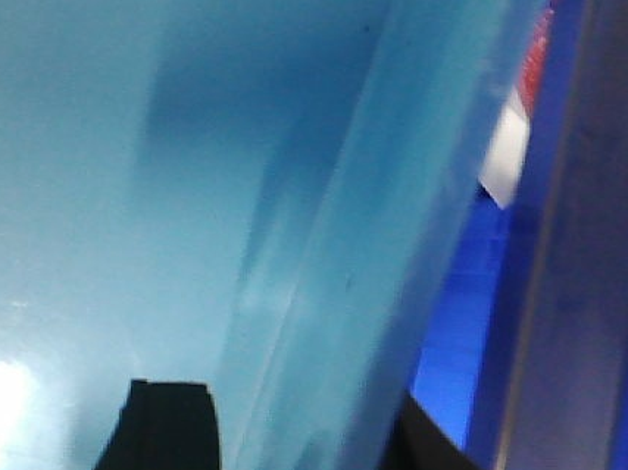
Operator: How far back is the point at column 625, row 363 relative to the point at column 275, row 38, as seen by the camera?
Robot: 5.0 centimeters
